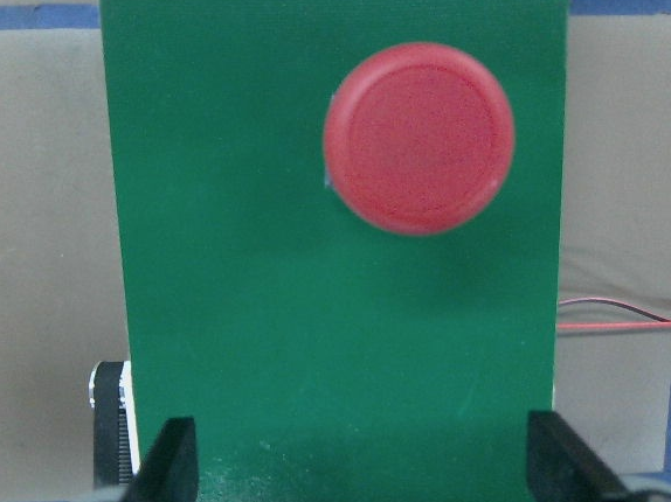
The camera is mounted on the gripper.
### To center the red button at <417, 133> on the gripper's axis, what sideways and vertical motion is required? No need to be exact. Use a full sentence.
To center the red button at <417, 133> on the tool axis, the gripper moves 2 centimeters to the right and 9 centimeters up.

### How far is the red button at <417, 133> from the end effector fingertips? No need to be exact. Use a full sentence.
Distance from the claw tips to the red button at <417, 133> is estimated at 9 centimeters.

